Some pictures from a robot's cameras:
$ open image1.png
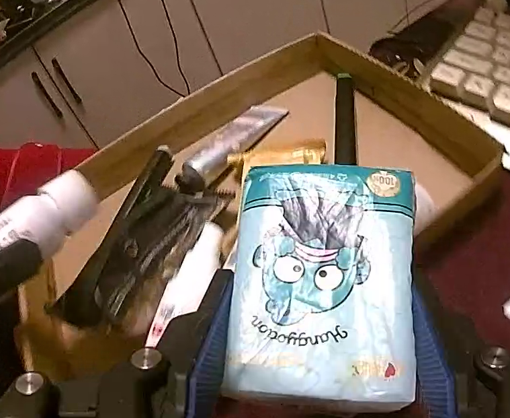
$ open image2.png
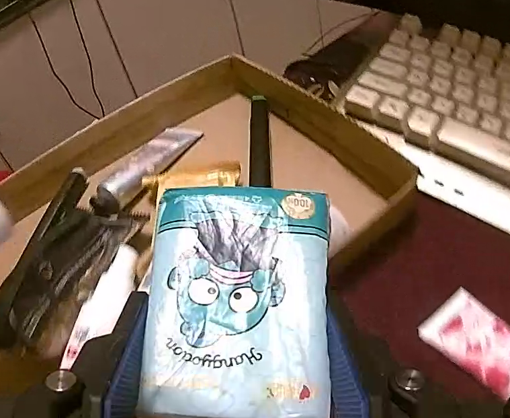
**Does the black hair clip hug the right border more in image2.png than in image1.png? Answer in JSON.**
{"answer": "no"}

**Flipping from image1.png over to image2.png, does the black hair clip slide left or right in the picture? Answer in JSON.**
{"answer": "left"}

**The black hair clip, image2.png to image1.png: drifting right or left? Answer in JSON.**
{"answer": "right"}

